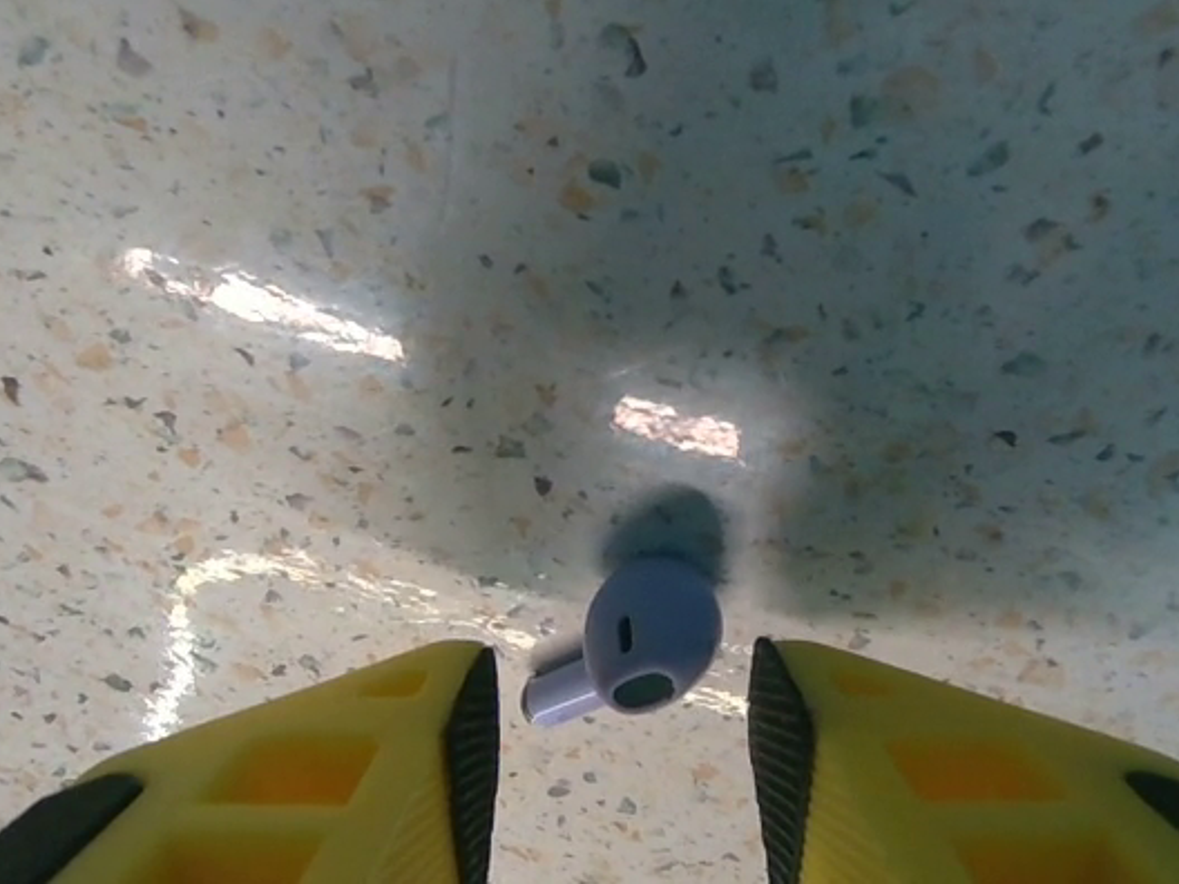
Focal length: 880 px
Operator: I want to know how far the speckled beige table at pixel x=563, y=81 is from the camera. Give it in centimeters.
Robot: Roughly 7.3 centimeters.
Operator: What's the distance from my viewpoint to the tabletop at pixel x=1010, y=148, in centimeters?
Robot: Roughly 7.1 centimeters.
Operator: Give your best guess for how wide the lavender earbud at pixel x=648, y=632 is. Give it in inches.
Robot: Roughly 0.5 inches.
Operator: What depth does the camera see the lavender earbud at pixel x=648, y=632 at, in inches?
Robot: Roughly 3.5 inches.
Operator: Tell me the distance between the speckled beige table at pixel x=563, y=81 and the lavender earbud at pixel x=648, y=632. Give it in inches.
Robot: Roughly 2.1 inches.
